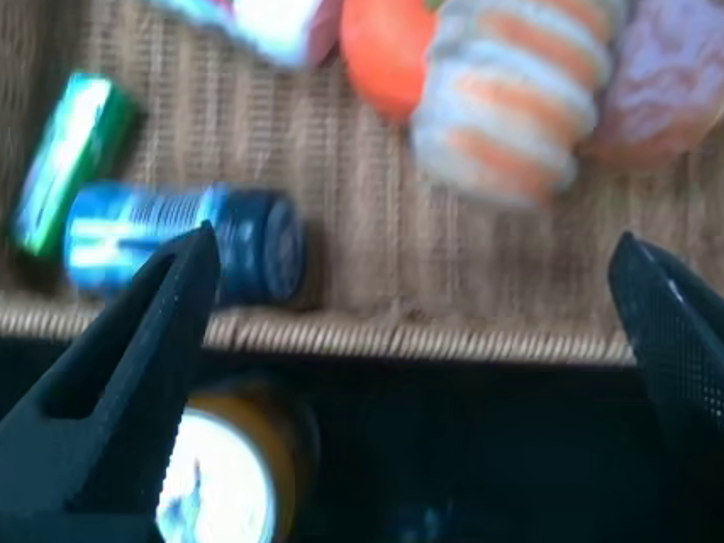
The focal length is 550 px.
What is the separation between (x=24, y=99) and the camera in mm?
264

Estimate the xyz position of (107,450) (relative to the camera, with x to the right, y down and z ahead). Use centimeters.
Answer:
(-3.5, 2.4, 7.5)

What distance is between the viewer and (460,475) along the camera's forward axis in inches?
9.75

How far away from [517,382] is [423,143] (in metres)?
0.126

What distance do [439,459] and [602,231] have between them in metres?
0.130

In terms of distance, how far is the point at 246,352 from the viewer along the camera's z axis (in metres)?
0.258

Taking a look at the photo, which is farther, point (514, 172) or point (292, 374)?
point (292, 374)

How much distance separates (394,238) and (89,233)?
0.422 ft

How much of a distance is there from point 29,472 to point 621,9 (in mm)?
197

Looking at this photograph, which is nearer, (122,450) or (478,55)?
(122,450)

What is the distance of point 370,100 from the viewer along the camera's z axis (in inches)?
9.06

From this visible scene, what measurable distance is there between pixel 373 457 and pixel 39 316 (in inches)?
5.84

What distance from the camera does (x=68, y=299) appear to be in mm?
263

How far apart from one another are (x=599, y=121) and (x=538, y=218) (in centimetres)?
6.0

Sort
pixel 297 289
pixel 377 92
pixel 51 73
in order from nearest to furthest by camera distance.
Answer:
pixel 377 92
pixel 297 289
pixel 51 73

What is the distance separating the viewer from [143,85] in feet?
0.888

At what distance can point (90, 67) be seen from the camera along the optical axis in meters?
0.273

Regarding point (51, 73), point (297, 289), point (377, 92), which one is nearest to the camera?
point (377, 92)

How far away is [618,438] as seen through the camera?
246 millimetres

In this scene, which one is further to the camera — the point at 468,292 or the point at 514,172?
the point at 468,292

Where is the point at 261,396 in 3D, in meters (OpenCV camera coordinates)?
(-0.040, 0.050, 0.223)

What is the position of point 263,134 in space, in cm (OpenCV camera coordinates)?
(-4.7, -6.5, 26.6)

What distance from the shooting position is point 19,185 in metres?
0.260
